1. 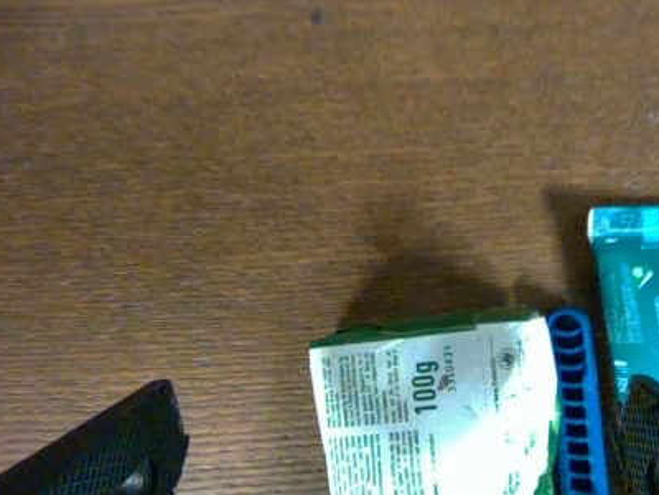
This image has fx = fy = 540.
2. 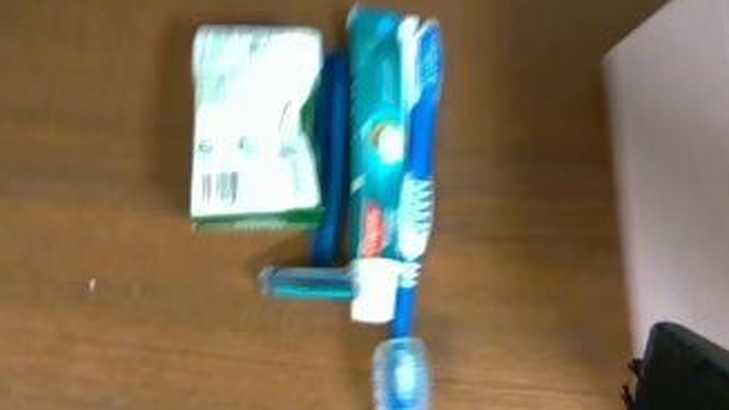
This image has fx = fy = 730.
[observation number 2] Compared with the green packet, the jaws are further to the right in the image.
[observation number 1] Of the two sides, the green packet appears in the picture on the right.
